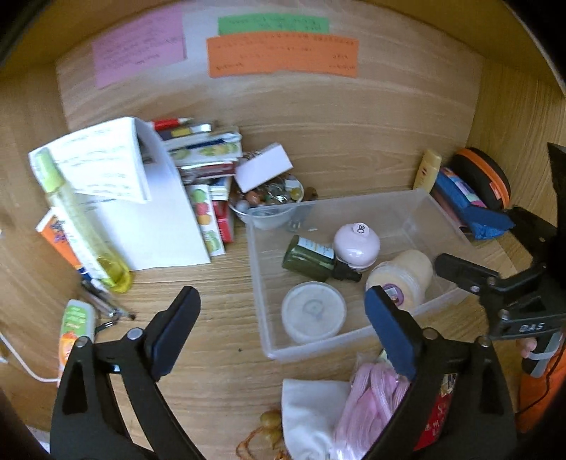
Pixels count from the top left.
<question>Find the distance between the spot at 314,293 and the camera. In centimeters, please. Roughly is fine.</question>
<answer>21</answer>
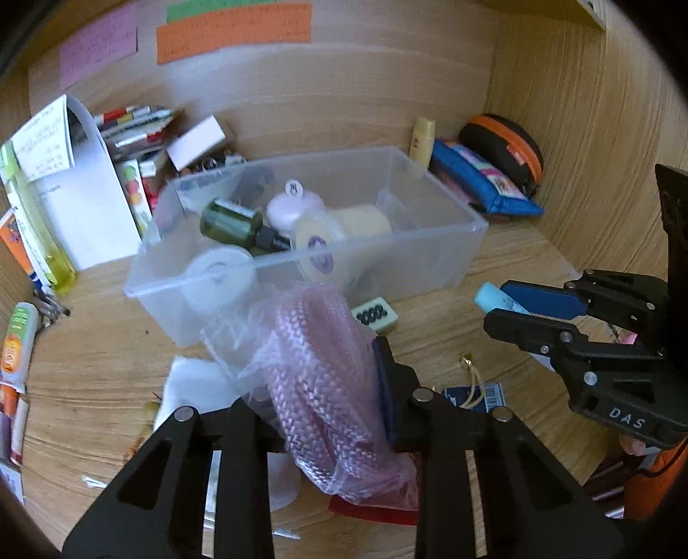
<question>Find the distance between the spot at 292,493 and the camera. In centimeters, please. Roughly is fine.</question>
<answer>10</answer>
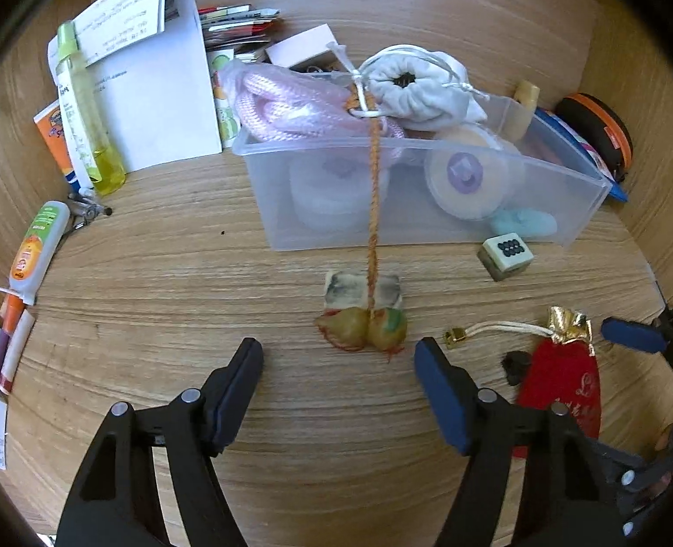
<question>Find the distance between the spot at 115,308 and the camera. In centimeters, please. Roughly is fine.</question>
<answer>13</answer>
